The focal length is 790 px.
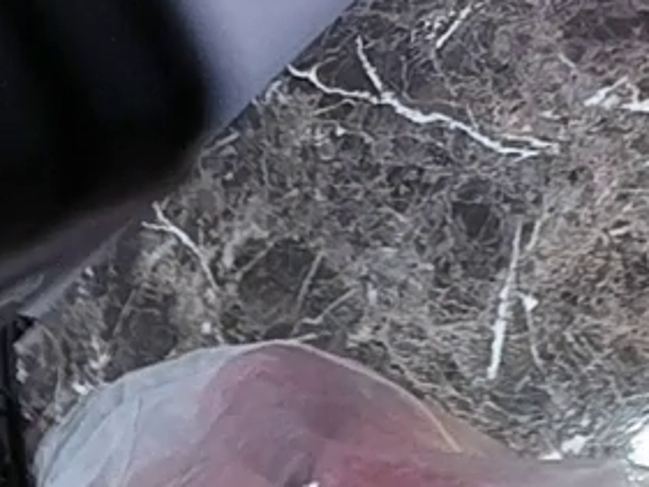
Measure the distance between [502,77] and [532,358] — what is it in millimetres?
197

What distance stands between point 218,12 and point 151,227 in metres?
0.191

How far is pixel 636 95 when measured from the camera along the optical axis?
15.72 inches

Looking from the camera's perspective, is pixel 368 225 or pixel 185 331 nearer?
pixel 368 225

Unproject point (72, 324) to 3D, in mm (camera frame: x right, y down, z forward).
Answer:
(-211, 67, 637)

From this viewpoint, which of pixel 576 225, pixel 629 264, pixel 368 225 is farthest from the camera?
pixel 368 225

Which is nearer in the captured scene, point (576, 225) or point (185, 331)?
point (576, 225)

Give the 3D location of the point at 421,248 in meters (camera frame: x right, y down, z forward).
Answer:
(0.054, 0.002, 0.439)

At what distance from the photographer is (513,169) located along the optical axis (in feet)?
1.404

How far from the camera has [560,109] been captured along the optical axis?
16.92 inches

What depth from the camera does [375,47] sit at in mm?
582

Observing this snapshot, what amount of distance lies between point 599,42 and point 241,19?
0.329 meters

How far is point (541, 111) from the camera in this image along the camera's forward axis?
0.437 metres

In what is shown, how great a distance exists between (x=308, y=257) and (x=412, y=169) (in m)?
0.085

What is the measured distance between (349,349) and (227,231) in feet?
0.573

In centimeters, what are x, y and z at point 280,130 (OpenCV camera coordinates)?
(-3.3, -8.6, 59.8)

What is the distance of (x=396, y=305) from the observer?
16.77 inches

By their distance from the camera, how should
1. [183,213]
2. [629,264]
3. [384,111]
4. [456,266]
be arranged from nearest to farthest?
[629,264]
[456,266]
[384,111]
[183,213]

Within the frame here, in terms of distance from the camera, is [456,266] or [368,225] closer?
[456,266]

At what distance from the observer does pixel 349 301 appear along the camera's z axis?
17.69 inches

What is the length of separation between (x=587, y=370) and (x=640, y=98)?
0.514ft

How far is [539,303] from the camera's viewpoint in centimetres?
37.0

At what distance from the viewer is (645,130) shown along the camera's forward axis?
384 mm
